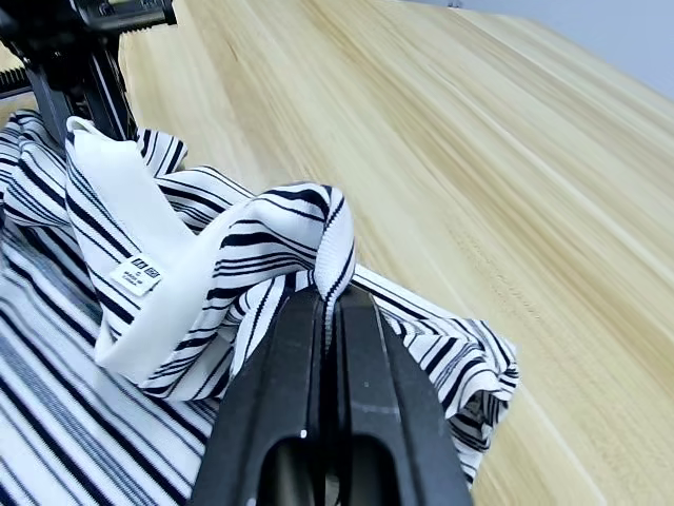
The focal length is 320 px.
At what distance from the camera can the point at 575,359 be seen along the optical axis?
0.192m

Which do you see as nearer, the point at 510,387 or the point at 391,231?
the point at 510,387

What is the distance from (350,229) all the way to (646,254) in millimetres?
317

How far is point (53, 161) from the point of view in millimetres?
167

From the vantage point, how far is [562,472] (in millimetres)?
150

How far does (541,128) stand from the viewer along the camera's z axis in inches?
15.54

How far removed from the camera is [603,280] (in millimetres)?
241

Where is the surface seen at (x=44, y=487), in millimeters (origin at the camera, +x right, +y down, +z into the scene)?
(-105, 77, 112)

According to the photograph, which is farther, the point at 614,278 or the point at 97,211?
the point at 614,278

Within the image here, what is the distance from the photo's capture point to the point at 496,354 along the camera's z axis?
146 millimetres

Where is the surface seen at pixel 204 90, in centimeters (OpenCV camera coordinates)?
(-12.7, -17.7, 31.1)

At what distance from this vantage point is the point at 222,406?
6.0 cm

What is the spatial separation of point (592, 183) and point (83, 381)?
0.441 m

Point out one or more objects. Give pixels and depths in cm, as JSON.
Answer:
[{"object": "striped collar rib", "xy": [315, 237], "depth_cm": 9.3}]

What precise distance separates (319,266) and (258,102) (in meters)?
0.291

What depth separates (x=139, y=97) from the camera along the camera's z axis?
284 mm

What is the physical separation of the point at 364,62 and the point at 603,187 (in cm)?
31.9
